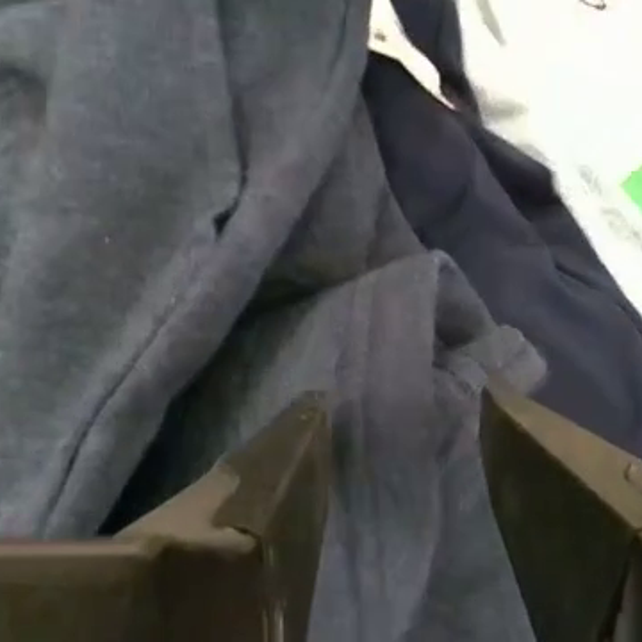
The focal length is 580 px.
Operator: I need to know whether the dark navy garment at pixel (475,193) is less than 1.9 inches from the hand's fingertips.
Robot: Nope.
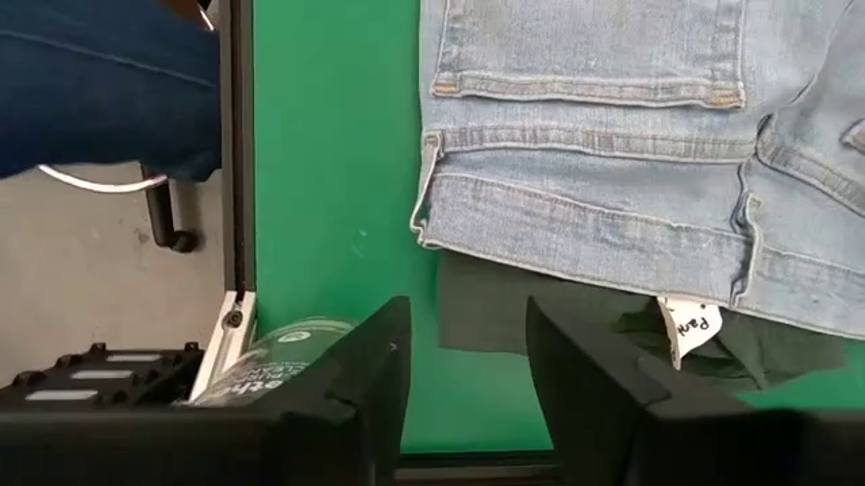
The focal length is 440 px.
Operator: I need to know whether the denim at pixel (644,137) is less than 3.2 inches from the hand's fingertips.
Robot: Nope.
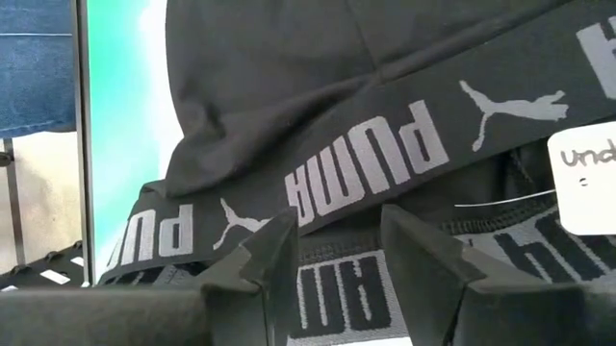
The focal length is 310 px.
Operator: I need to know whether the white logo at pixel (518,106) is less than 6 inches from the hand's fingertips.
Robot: Yep.
